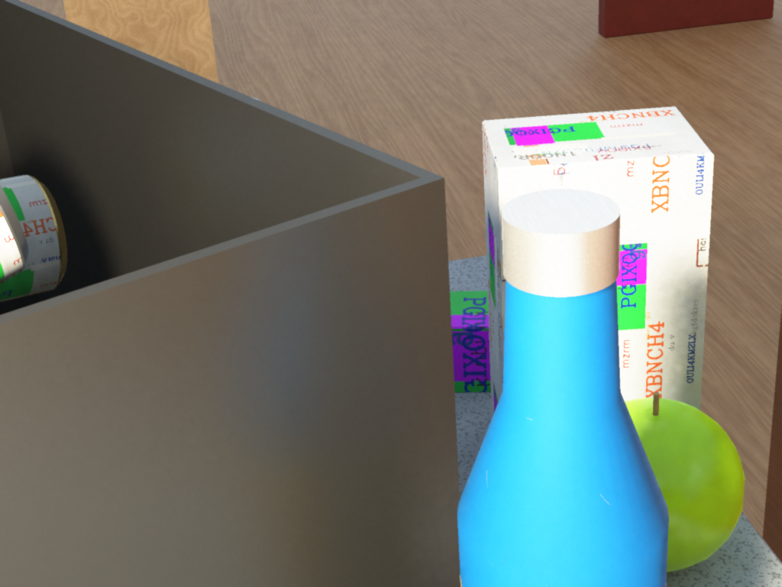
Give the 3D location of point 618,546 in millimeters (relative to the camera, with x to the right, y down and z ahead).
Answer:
(61, 67, 337)

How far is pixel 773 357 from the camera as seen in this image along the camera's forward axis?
6.445 ft

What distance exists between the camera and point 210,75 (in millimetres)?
2077

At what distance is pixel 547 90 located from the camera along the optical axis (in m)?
3.25

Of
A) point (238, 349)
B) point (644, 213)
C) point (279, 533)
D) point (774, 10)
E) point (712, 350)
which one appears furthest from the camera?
point (774, 10)

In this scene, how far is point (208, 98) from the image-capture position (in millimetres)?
479

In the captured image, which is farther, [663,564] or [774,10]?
[774,10]

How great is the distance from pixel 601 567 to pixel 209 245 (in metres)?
0.24

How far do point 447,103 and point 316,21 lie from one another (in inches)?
39.81

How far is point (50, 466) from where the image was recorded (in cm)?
32.8

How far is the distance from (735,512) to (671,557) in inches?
1.29

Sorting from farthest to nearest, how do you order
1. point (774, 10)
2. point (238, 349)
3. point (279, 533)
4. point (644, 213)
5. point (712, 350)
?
1. point (774, 10)
2. point (712, 350)
3. point (644, 213)
4. point (279, 533)
5. point (238, 349)

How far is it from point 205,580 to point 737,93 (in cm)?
296.3

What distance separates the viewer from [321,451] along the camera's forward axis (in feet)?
1.26

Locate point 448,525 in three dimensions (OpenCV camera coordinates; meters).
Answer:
(0.020, 0.079, 0.429)

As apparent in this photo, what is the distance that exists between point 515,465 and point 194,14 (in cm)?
179.7

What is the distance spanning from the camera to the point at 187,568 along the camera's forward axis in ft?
1.20

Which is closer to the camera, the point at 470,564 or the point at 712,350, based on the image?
the point at 470,564

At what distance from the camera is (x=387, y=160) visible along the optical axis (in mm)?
392

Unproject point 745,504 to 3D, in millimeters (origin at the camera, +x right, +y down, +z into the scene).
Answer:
(459, 272, 1634)

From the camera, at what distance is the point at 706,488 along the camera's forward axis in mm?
511

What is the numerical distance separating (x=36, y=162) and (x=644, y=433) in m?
0.35
